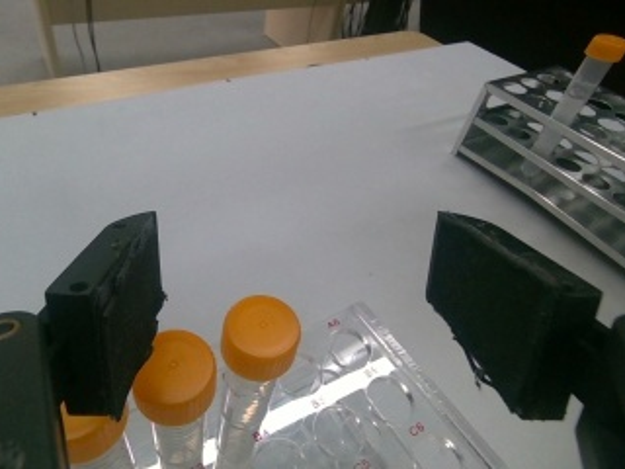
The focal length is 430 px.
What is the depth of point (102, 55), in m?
1.94
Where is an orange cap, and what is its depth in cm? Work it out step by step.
Position in the image: (262, 327)
Endpoints: (260, 296), (260, 380)
Span in pixels = 380 - 296 = 84 px
True span ≈ 2.2 cm
Distance from the camera = focal length · true span / span in pixels = 430 · 2.2 / 84 = 11.3 cm
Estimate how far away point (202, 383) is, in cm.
10.0
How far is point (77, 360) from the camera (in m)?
0.07
